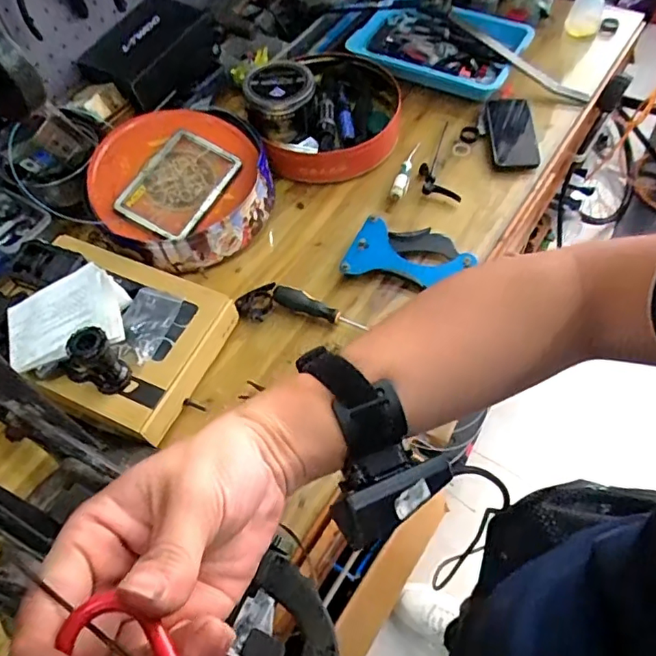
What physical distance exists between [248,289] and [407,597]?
0.873 meters

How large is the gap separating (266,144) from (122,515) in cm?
79.1

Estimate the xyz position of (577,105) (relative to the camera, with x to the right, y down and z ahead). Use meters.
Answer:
(0.498, -0.443, 1.075)

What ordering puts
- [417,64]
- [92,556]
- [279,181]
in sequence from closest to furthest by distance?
[92,556] < [279,181] < [417,64]

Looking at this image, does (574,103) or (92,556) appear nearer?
(92,556)

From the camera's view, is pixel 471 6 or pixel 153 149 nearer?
pixel 153 149

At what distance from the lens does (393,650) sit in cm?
122.3

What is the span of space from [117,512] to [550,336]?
25.0 cm

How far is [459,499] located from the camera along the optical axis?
4.019 feet

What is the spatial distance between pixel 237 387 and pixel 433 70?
2.383 ft

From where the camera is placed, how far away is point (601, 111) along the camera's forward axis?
3.918 feet

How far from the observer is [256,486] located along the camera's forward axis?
0.824 feet

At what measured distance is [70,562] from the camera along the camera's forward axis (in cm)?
20.4

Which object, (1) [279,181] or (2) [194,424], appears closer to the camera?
(2) [194,424]

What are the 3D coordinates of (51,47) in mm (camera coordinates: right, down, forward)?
(-462, -468, 901)

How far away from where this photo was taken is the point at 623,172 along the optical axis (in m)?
2.329

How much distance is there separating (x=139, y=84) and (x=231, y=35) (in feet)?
0.668

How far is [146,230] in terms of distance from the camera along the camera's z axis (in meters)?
0.815

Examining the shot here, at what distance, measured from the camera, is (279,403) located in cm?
28.5

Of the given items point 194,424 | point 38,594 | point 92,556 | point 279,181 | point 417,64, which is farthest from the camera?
point 417,64

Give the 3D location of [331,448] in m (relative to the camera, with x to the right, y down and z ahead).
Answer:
(0.002, 0.064, 0.284)

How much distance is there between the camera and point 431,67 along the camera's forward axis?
1036 mm

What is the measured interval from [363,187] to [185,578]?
2.706 ft
